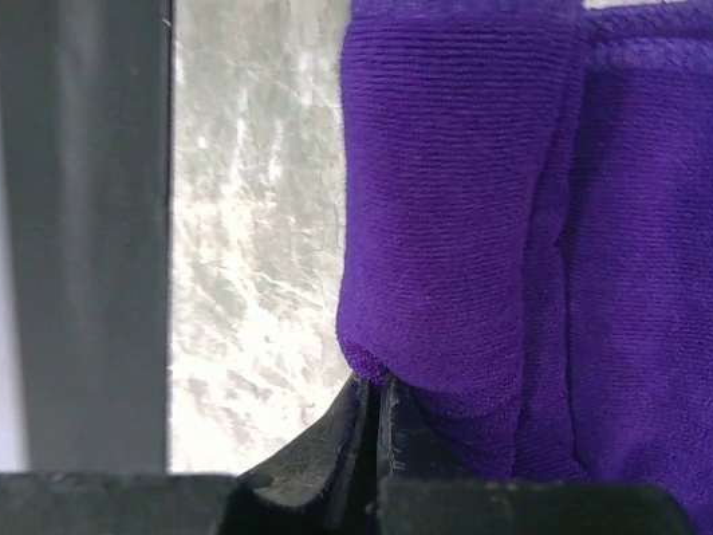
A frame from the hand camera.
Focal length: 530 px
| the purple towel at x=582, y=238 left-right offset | right: 5cm |
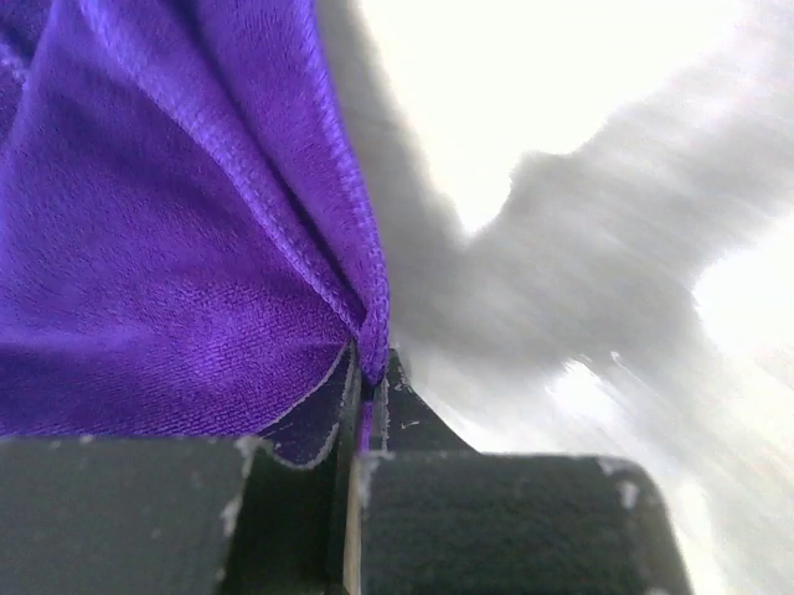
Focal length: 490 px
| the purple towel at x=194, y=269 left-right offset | left: 6cm |
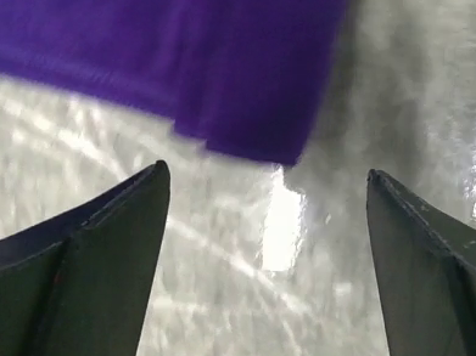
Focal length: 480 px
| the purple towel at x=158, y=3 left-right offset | left: 5cm |
